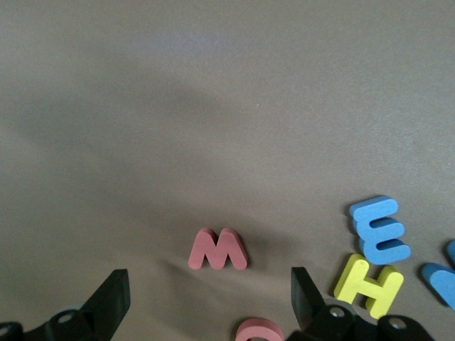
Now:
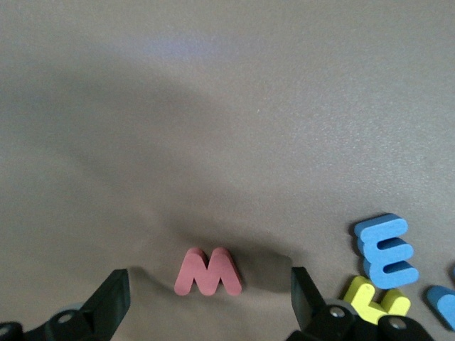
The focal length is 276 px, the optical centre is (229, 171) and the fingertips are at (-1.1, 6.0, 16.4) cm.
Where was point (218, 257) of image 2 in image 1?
[225, 236]
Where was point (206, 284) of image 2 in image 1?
[216, 260]
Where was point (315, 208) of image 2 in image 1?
[312, 191]
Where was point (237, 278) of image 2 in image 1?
[243, 255]
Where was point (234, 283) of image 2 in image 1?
[240, 259]
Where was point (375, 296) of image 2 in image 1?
[369, 271]
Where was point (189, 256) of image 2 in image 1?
[200, 235]
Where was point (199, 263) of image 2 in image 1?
[209, 241]
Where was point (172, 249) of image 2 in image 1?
[186, 229]
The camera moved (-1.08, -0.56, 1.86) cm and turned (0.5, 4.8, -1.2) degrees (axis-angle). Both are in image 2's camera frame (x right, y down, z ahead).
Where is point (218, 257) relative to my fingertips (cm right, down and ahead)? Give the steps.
Same point in image 1: (225, 236)
Lens distortion: small
Without the rotation = (225, 236) rotated by (-0.5, -4.8, 1.2) degrees = (200, 239)
Shift in x = 200 - 218 = -18 px
Pixels from centre = 200 - 229 = -29 px
Depth = (focal length × move right - pixels from centre × move ahead) / shift = (276 × (-1.08) - (-29) × 1.86) / (-18) = (-298.08 - (-53.94)) / (-18) = -244.14 / (-18) = 13.6 cm
Right of the camera = (x - centre x) × depth / focal length = (218 - 229) × 13.6 / 276 = -0.5 cm
Down from the camera = (y - centre y) × depth / focal length = (257 - 171) × 13.6 / 276 = 4.2 cm
Offset = (right, down, depth) - fingertips = (-0.5, 4.2, 13.6) - (-1.1, 6.0, 16.4) = (0.6, -1.8, -2.8) cm
Between the fingers? no
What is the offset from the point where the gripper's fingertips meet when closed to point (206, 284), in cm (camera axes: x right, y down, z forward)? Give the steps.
Same point in image 1: (216, 260)
Lens distortion: small
Without the rotation = (216, 260) rotated by (-0.5, -4.8, 1.2) degrees = (191, 263)
Shift in y = 263 - 284 = -21 px
Pixels from centre = 263 - 171 = 92 px
Depth = (focal length × move down - pixels from centre × move ahead) / shift = (276 × (-0.56) - 92 × 1.86) / (-21) = (-154.56 - 171.12) / (-21) = -325.68 / (-21) = 15.5 cm
Right of the camera = (x - centre x) × depth / focal length = (206 - 229) × 15.5 / 276 = -1.3 cm
Down from the camera = (y - centre y) × depth / focal length = (284 - 171) × 15.5 / 276 = 6.3 cm
Offset = (right, down, depth) - fingertips = (-1.3, 6.3, 15.5) - (-1.1, 6.0, 16.4) = (-0.2, 0.3, -0.9) cm
Between the fingers? yes
